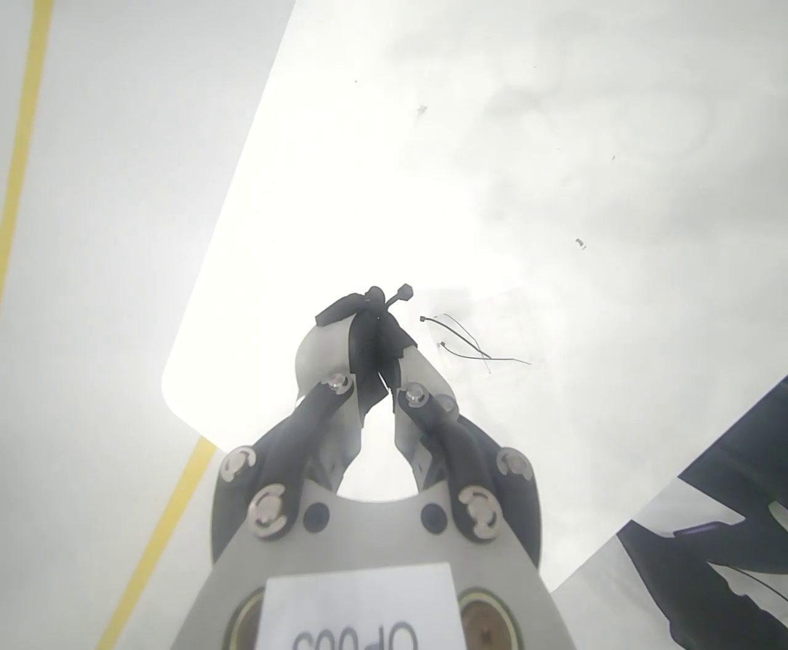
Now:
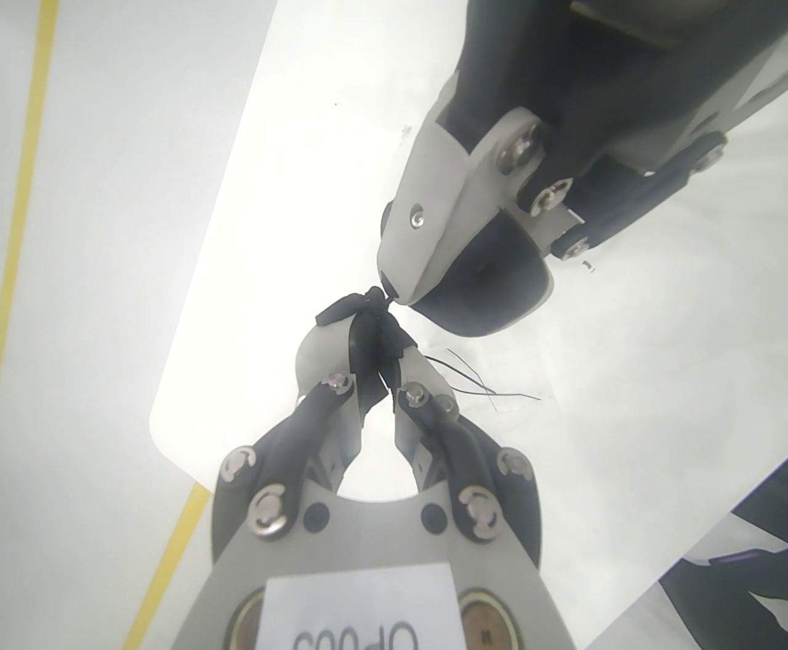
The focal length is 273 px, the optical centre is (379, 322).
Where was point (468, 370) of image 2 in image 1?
[465, 333]
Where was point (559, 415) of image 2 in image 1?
[547, 377]
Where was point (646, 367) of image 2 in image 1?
[627, 334]
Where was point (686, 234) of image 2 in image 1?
[669, 213]
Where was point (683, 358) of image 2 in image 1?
[660, 326]
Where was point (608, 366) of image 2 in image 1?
[594, 333]
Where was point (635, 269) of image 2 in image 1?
[623, 244]
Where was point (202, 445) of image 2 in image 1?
[211, 405]
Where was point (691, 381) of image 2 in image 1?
[665, 347]
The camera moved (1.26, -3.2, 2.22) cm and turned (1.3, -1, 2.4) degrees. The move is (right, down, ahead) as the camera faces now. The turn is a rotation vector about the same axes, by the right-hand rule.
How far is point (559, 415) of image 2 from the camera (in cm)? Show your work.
Match in image 1: (547, 377)
Lens distortion: small
Without the rotation = (547, 377) rotated by (-1.3, 1, -2.4) degrees = (557, 377)
Shift in y = 377 - 415 = -38 px
Pixels from centre = 377 - 322 = 55 px
Depth = (focal length × move down - pixels from centre × move ahead) / shift = (273 × (-3.2) - 55 × 2.22) / (-38) = (-873.6 - 122.1) / (-38) = -995.7 / (-38) = 26.2 cm
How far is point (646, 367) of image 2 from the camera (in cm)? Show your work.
Match in image 1: (627, 334)
Lens distortion: small
Without the rotation = (627, 334) rotated by (-1.3, 1, -2.4) degrees = (636, 330)
Shift in y = 330 - 367 = -37 px
Pixels from centre = 330 - 322 = 8 px
Depth = (focal length × move down - pixels from centre × move ahead) / shift = (273 × (-3.2) - 8 × 2.22) / (-37) = (-873.6 - 17.76) / (-37) = -891.36 / (-37) = 24.1 cm
